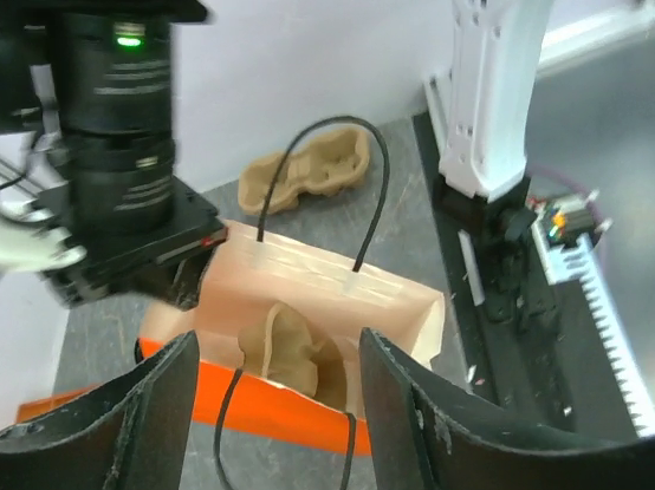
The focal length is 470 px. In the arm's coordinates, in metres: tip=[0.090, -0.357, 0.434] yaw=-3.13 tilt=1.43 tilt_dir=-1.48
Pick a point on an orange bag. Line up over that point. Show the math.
Orange bag: pixel (251, 275)
Where the gripper would land: (477, 483)
Gap right in the picture ~ -0.107 m
Gap up in the picture ~ 0.135 m
Picture right, in the arm's axes = (cos(yaw), sin(yaw)) = (cos(-3.13), sin(-3.13)) = (-1.000, -0.012)
Picture up, in the arm's axes = (-sin(yaw), cos(yaw)) = (0.012, -1.000)
Move = gap right * picture right + gap up * picture up = -0.107 * (-1.000, -0.012) + 0.135 * (0.012, -1.000) = (0.109, -0.134) m
New position = tip + move = (0.090, -0.357) + (0.109, -0.134) = (0.199, -0.491) m
Distance to move = sqrt(0.109**2 + (-0.134)**2) = 0.173 m
Already lined up (within 0.02 m)? 0.173 >= 0.02, so no
